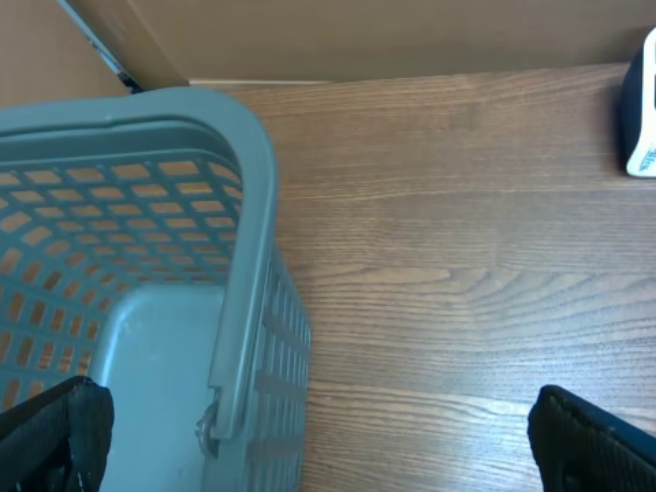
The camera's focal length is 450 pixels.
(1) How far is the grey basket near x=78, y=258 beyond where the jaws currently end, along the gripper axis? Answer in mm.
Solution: 300 mm
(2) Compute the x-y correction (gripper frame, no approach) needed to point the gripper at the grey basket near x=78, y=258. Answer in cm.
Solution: Left: 22.5 cm, down: 12.2 cm
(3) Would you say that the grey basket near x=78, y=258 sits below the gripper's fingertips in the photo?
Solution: No
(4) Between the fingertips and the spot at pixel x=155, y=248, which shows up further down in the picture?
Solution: The fingertips
